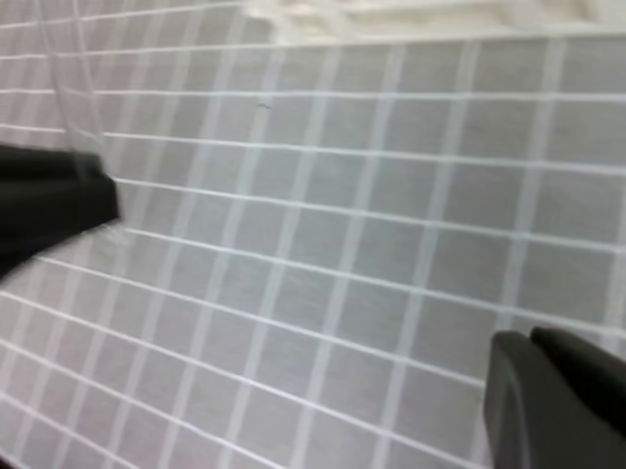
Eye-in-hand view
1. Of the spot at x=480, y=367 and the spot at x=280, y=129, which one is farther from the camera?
spot at x=280, y=129
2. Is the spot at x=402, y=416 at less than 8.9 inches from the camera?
no
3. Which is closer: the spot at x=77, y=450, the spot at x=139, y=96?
spot at x=77, y=450
